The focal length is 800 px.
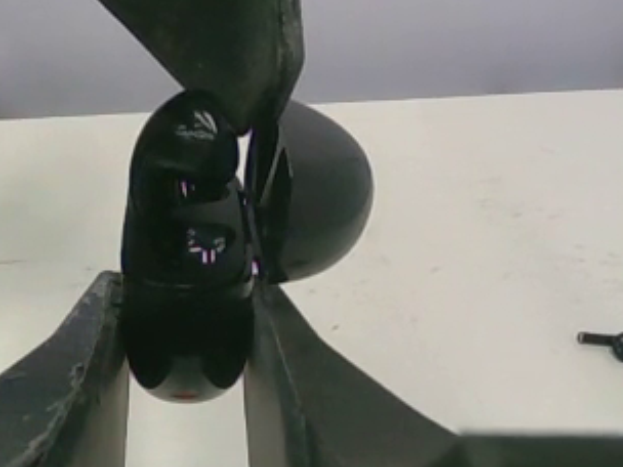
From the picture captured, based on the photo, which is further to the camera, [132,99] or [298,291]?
[132,99]

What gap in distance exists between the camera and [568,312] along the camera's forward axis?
0.511m

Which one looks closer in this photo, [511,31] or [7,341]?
[7,341]

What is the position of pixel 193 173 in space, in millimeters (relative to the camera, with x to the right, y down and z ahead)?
(-19, -9, 124)

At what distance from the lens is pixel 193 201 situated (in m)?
0.124

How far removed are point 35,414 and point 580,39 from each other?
2.730 feet

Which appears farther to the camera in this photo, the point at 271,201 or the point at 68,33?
the point at 68,33

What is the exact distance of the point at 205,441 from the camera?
40.8 cm

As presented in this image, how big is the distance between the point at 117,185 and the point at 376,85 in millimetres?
325

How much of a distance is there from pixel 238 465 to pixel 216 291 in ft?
0.978

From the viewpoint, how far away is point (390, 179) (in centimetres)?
62.6

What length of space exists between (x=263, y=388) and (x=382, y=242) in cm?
45.0

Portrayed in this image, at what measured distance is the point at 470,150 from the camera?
66.9cm

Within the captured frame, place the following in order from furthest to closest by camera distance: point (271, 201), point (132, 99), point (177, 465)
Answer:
point (132, 99) → point (177, 465) → point (271, 201)

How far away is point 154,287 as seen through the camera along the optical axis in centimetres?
12.0

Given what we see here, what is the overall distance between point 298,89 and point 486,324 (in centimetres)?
38.2

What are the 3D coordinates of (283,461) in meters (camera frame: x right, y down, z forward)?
(-0.003, 0.025, 0.089)

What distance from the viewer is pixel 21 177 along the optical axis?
59.5 centimetres

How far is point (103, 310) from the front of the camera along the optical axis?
4.73 inches

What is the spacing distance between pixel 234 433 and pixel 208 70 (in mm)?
312

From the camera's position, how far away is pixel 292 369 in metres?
0.099

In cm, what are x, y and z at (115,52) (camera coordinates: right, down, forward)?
(-18.7, -17.3, 73.8)

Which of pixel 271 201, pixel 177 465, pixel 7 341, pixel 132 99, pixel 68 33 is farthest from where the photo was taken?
pixel 132 99
